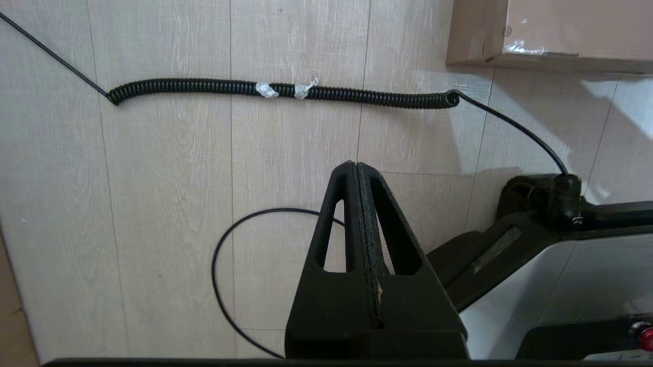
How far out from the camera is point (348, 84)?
1.660ft

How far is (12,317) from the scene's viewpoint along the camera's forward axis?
0.603m

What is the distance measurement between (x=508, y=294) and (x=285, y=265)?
0.363 m

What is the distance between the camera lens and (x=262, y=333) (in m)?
0.642

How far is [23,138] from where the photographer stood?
1.757 feet

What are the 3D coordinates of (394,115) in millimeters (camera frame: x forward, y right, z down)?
(517, 107, -114)

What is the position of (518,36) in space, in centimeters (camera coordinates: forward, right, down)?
(35.7, 21.0, -16.7)

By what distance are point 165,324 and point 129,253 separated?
0.161m

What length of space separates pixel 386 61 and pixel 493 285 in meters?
0.340

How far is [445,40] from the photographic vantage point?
484mm

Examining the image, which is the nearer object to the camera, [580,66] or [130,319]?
[580,66]

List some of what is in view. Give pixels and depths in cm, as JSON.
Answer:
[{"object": "shoebox", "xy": [551, 31], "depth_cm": 35.7}]

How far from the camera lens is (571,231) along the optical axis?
1.182ft

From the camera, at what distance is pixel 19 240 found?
0.590m

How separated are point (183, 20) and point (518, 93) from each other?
0.516 m

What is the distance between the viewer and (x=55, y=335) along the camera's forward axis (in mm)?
653
